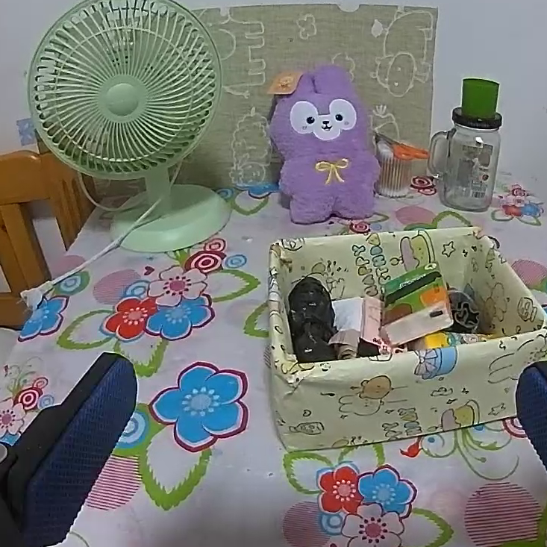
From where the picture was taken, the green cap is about 0.58 metres away.
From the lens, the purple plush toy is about 0.61 metres away.
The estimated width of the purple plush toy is 0.12 metres.
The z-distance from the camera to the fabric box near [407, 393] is 0.28 metres.
